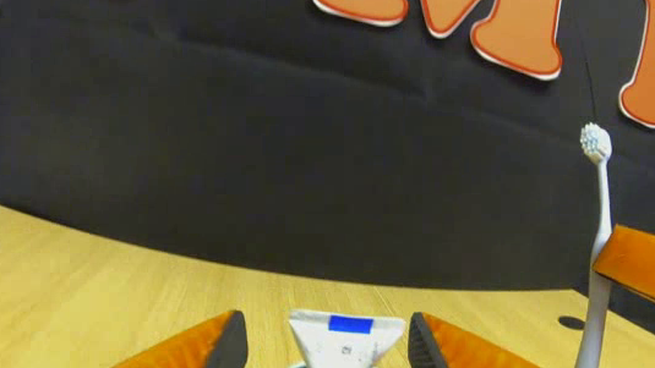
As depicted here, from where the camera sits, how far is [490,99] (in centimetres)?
50.7

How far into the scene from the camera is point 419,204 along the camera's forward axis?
1.791ft

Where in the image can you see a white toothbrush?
(599, 242)

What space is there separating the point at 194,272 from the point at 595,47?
74.7cm

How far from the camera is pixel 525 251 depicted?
1.992 feet

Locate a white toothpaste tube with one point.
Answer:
(343, 353)

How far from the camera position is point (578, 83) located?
1.717ft

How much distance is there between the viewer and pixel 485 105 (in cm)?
50.9

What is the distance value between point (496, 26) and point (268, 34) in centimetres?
31.5

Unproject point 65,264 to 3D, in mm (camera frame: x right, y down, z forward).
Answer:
(-328, 123, 406)

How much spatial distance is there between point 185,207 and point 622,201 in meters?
0.758

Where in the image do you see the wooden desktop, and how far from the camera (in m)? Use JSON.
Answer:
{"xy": [29, 306], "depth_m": 0.303}

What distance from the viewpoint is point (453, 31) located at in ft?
1.540

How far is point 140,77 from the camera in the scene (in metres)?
0.438

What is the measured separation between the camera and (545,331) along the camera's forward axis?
1.616ft

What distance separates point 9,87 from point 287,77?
1.371 ft

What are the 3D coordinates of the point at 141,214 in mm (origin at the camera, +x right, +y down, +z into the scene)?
(-258, 52, 501)

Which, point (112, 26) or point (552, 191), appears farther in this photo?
point (552, 191)
